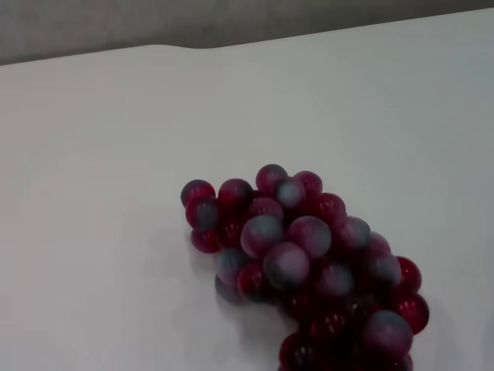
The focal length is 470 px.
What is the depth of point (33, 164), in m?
0.34
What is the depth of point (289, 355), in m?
0.21
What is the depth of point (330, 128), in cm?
35.5
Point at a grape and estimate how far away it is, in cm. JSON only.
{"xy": [309, 232], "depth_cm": 21.7}
